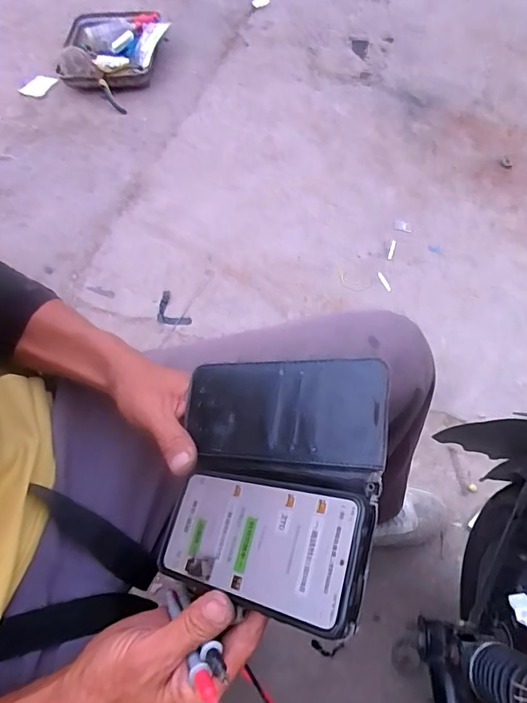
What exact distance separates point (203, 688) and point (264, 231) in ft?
3.289

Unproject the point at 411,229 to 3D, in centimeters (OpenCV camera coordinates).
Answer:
(35.5, -29.2, 114.0)

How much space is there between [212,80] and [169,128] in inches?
8.46

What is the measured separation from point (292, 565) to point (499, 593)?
43.7cm

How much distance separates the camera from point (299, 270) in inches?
43.72

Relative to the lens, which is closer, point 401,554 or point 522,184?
point 401,554

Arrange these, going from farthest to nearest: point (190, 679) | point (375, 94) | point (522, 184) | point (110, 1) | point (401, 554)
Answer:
point (110, 1)
point (375, 94)
point (522, 184)
point (401, 554)
point (190, 679)

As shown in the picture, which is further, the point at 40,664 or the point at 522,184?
the point at 522,184

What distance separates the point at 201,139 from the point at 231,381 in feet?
3.585

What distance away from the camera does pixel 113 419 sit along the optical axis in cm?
48.6

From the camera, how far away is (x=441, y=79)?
1421mm

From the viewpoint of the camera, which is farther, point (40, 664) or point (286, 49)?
point (286, 49)

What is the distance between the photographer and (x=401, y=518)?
776 mm

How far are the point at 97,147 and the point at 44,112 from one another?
22.6cm

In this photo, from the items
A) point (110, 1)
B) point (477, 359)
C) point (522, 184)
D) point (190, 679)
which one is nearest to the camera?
point (190, 679)

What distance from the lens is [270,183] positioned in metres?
1.216

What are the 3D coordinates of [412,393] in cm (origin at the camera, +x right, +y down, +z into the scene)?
(13.7, 3.9, 43.2)

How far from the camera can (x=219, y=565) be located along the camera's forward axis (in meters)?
0.321

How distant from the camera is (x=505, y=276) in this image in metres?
1.086

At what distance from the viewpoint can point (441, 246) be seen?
3.621 ft

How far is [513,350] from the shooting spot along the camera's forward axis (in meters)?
1.058

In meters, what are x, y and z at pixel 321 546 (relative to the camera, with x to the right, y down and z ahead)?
(0.035, 0.116, 0.280)

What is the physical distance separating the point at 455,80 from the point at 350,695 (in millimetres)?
1554
